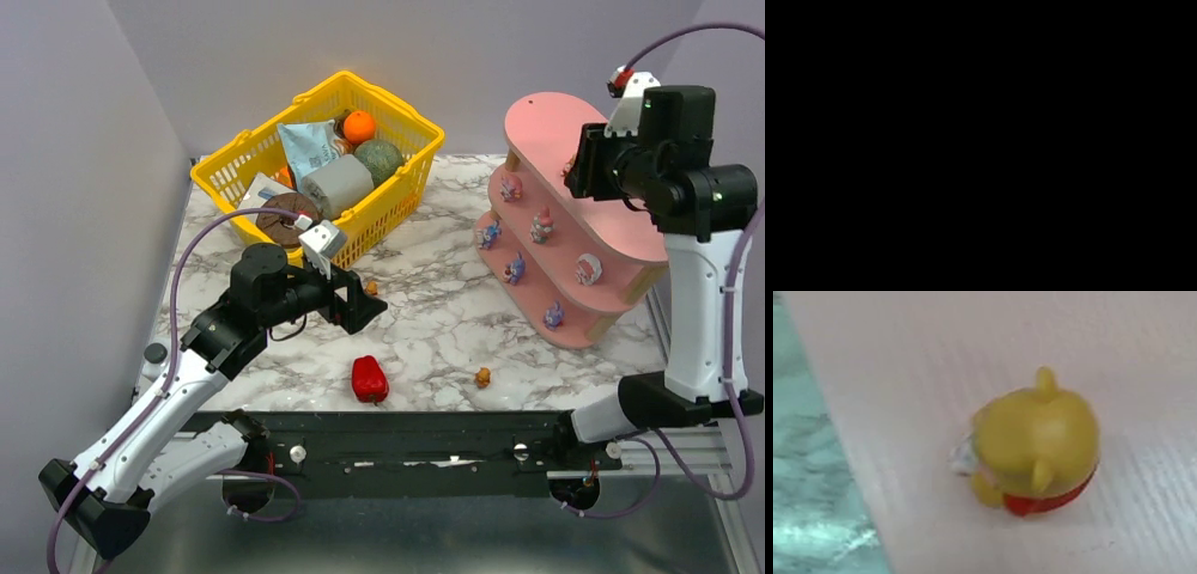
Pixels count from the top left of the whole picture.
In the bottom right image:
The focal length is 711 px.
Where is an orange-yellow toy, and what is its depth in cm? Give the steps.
Position in the image: (1033, 446)
Edges: (999, 398), (1064, 496)
Size in pixels = sqrt((1064 - 999)^2 + (496 - 398)^2) = 118 px
Actual size ≈ 2.4 cm
Distance from the camera = focal length * actual size / size in pixels = 711 * 2.4 / 118 = 14.5 cm
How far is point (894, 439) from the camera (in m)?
0.187
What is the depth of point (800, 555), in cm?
54.6
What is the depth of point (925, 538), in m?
0.185
